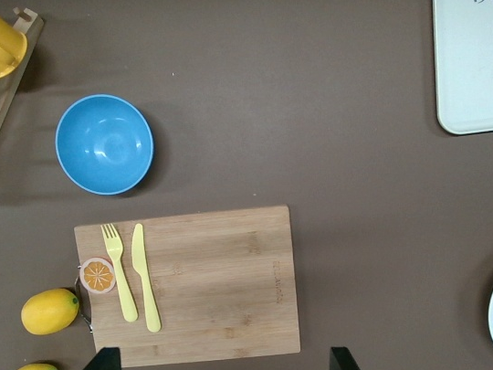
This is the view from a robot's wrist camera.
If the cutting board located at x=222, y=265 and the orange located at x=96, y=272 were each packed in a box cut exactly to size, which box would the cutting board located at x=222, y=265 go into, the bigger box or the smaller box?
the bigger box
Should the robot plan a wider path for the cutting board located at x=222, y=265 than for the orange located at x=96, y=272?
yes
